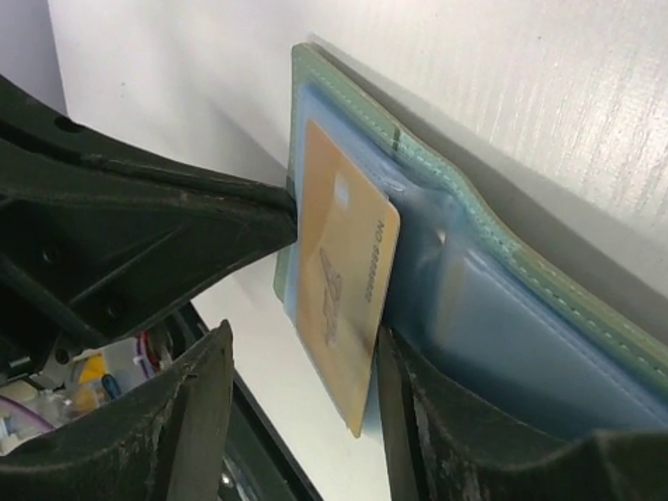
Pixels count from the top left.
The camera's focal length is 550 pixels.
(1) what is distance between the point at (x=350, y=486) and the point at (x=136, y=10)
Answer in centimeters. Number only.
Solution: 27.1
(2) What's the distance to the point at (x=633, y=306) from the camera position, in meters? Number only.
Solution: 0.100
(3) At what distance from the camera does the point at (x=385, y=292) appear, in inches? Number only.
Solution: 5.3
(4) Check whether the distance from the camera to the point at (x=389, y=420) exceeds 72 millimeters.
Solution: Yes
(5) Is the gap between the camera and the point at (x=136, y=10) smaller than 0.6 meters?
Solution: Yes
